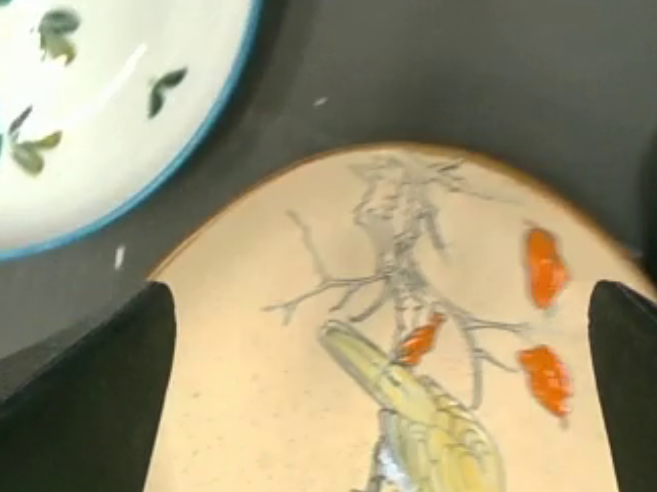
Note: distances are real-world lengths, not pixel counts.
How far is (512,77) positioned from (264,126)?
8.5 centimetres

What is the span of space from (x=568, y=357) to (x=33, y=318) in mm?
187

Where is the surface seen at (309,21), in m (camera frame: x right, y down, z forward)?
(-0.006, -0.076, 0.264)

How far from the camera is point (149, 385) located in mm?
137

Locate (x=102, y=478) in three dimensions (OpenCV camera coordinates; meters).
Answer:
(-0.031, 0.032, 0.116)

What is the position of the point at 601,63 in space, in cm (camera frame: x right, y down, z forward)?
(9.0, -6.0, 25.1)

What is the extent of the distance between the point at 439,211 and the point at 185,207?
0.291 feet

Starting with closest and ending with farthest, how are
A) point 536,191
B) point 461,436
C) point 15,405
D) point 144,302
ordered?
point 15,405 < point 144,302 < point 536,191 < point 461,436

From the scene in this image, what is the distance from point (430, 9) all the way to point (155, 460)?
18.0 centimetres

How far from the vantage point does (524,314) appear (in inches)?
10.16

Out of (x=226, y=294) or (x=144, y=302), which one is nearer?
(x=144, y=302)

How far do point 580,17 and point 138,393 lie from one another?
0.191m

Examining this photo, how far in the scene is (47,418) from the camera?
0.098m

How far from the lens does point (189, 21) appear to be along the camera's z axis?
265 mm

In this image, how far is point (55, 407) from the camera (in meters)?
0.100

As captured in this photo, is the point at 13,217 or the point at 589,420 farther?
the point at 13,217

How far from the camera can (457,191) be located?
24.9cm

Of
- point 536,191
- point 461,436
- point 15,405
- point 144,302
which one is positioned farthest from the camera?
point 461,436

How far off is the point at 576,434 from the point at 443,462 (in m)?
0.046

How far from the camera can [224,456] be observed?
281mm

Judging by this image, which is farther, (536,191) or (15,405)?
(536,191)

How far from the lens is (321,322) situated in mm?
269

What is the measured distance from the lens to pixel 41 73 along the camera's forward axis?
0.278 meters
